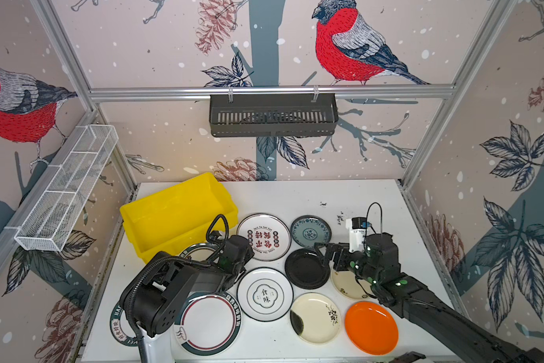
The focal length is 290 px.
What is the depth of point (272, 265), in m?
0.987
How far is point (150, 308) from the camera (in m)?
0.492
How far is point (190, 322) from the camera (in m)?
0.854
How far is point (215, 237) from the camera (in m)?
0.891
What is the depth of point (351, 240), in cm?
75.3
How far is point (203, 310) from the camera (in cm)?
89.4
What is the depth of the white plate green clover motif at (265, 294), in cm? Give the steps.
Endpoints: (265, 267), (265, 322)
Real span: about 17.2 cm
Span in the image = 322 - 267 = 55 px
Distance from the camera = focal length * real span / span in the image = 290 * 17.2 / 55 = 90.7 cm
